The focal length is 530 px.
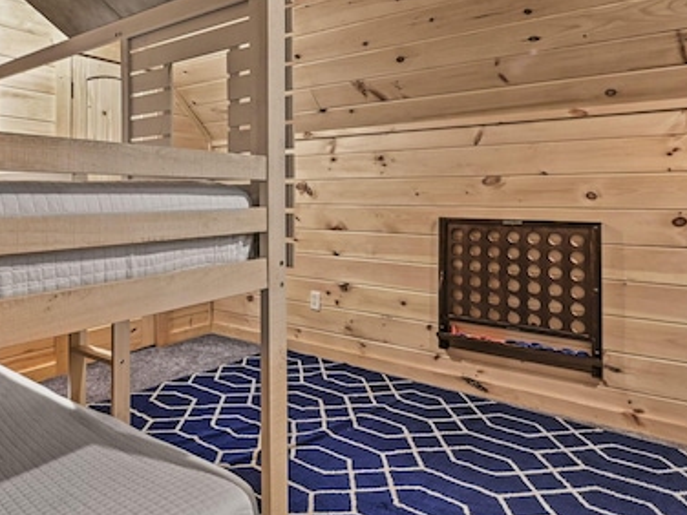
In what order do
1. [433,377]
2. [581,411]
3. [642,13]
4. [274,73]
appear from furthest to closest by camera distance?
1. [433,377]
2. [581,411]
3. [642,13]
4. [274,73]

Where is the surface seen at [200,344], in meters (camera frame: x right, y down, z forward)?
(-1.01, 0.61, 3.73)

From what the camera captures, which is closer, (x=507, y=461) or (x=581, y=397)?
(x=507, y=461)

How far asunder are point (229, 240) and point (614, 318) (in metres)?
1.96

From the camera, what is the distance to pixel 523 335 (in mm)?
2653

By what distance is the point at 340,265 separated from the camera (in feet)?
11.0

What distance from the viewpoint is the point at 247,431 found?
232cm

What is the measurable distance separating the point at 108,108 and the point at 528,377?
2.80 metres

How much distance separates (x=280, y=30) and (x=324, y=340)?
2446 millimetres

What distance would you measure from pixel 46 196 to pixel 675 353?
2448 millimetres

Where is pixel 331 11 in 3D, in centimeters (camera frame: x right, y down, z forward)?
(-6, -122, 263)

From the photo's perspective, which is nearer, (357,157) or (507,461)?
(507,461)

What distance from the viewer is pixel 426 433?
2350mm

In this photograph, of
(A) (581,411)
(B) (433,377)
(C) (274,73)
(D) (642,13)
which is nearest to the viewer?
(C) (274,73)

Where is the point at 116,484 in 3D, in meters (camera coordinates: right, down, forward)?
(-0.49, 0.49, 1.14)

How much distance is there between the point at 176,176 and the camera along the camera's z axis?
1.07 m

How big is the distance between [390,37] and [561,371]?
71.3 inches

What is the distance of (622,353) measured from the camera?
2.43 m

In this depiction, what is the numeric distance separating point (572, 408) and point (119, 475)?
6.82 ft

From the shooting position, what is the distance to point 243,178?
120 centimetres

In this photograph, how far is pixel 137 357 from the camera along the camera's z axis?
337cm

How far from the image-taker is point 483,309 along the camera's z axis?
9.05 feet
